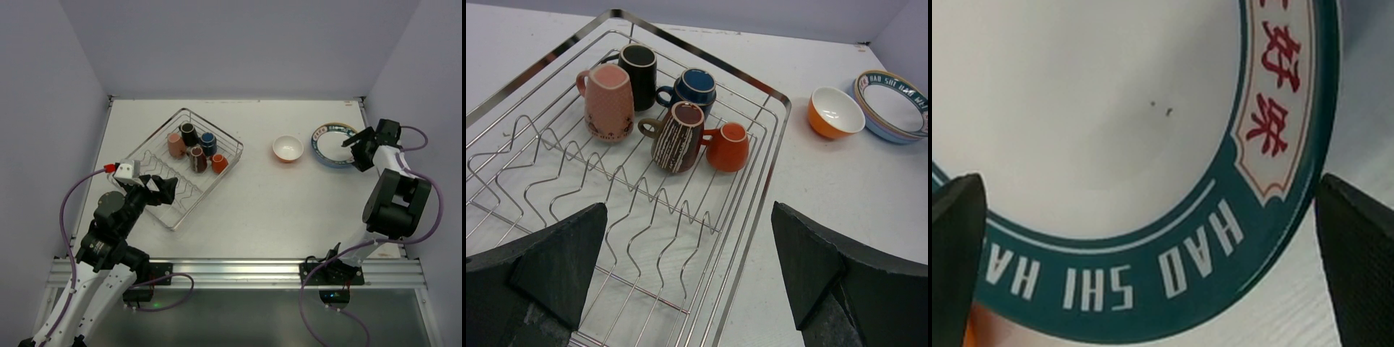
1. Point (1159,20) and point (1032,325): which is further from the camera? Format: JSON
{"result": "point (1032,325)"}
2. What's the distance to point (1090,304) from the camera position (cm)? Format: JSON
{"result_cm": 21.4}
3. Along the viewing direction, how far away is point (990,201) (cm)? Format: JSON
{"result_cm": 23.7}
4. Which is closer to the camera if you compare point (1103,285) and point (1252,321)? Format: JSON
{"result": "point (1103,285)"}
